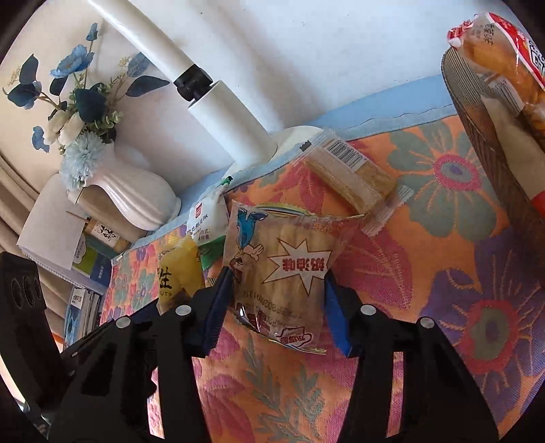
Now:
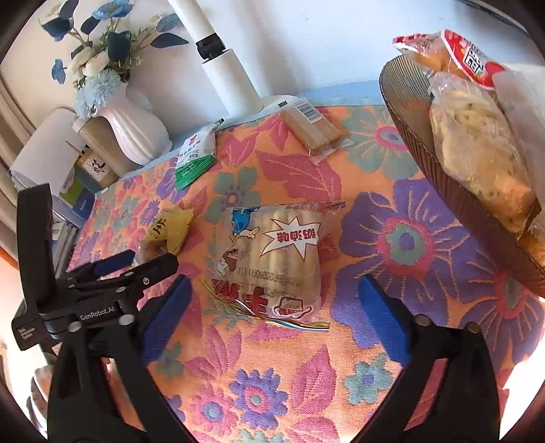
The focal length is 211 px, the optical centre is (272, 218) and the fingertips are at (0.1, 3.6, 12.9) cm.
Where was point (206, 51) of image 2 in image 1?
[190, 90]
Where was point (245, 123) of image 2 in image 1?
[260, 177]
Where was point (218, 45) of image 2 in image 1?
[202, 79]
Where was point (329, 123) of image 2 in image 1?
[376, 167]
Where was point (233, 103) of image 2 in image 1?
[237, 150]
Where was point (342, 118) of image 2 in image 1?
[387, 153]
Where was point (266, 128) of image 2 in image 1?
[290, 184]
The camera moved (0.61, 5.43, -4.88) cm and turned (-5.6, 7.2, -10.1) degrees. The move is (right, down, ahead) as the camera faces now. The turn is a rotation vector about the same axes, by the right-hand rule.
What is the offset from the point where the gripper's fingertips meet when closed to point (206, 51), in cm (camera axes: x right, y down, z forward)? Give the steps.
In image 1: (190, 90)
Lens distortion: too large to triangulate
Depth ≈ 18.6 cm
Right of the camera ≈ -7.9 cm
Down from the camera ≈ -20.2 cm
Offset = (right, down, depth) - fingertips = (-7.9, -20.2, 18.6) - (0.1, 3.6, 12.9) = (-8.0, -23.8, 5.7) cm
Would the fingertips close on that exact spot? no
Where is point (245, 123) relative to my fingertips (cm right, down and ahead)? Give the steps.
In image 1: (260, 177)
Lens distortion: too large to triangulate
Depth ≈ 23.1 cm
Right of the camera ≈ -3.1 cm
Down from the camera ≈ -11.3 cm
Offset = (right, down, depth) - fingertips = (-3.1, -11.3, 23.1) - (0.1, 3.6, 12.9) = (-3.2, -14.9, 10.2) cm
Would the fingertips close on that exact spot? no
